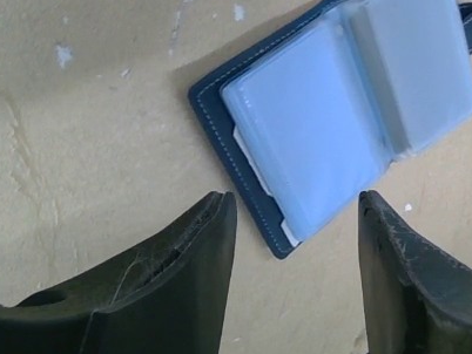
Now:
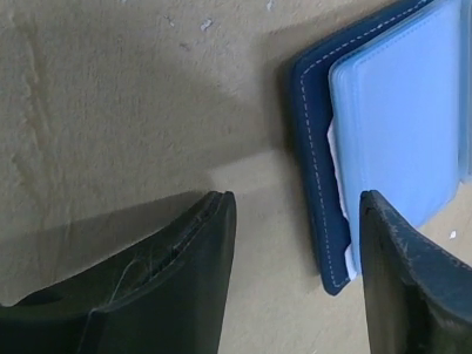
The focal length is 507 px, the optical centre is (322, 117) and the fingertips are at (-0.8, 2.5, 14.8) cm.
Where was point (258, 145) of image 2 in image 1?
[186, 148]
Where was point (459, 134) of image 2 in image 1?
[374, 121]
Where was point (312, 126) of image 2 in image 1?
[219, 130]
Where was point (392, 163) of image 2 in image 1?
[306, 151]
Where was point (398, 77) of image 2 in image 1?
[287, 85]
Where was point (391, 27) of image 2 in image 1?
[272, 49]
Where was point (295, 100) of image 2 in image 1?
[199, 113]
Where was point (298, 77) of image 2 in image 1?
[195, 98]
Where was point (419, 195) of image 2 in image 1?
[343, 174]
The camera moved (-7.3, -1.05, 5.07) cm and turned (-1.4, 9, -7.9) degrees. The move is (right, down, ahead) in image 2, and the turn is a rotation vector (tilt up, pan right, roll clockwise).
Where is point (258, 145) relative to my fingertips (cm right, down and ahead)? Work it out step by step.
Match in image 1: (186, 148)
Lens distortion: small
Corrected for the turn = (186, 148) rotated by (1.4, -9, 7.9) degrees = (94, 111)
Disparity in x = 94 - 258 = -164 px
Pixels from centre = 94 - 322 = -228 px
Depth = (focal length * move right - pixels from centre * move ahead) / disparity = (507 * (-7.3) - (-228) * 5.07) / (-164) = (-3701.1 - (-1155.96)) / (-164) = -2545.14 / (-164) = 15.5 cm
Right of the camera = (x - centre x) * depth / focal length = (258 - 322) * 15.5 / 507 = -2.0 cm
Down from the camera = (y - centre y) * depth / focal length = (145 - 117) * 15.5 / 507 = 0.9 cm
From the fingertips = (right, down, depth) - fingertips = (-2.0, 0.9, 15.5) - (-0.8, 2.5, 14.8) = (-1.2, -1.6, 0.7) cm
Between the fingers? no
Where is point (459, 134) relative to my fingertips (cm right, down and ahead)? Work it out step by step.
Match in image 1: (374, 121)
Lens distortion: small
Corrected for the turn = (374, 121) rotated by (1.4, -9, 7.9) degrees = (294, 110)
Disparity in x = 294 - 459 = -165 px
Pixels from centre = 294 - 322 = -28 px
Depth = (focal length * move right - pixels from centre * move ahead) / disparity = (507 * (-7.3) - (-28) * 5.07) / (-165) = (-3701.1 - (-141.96)) / (-165) = -3559.14 / (-165) = 21.6 cm
Right of the camera = (x - centre x) * depth / focal length = (459 - 322) * 21.6 / 507 = 5.8 cm
Down from the camera = (y - centre y) * depth / focal length = (134 - 117) * 21.6 / 507 = 0.7 cm
From the fingertips = (right, down, depth) - fingertips = (5.8, 0.7, 21.6) - (-0.8, 2.5, 14.8) = (6.6, -1.8, 6.8) cm
Between the fingers? no
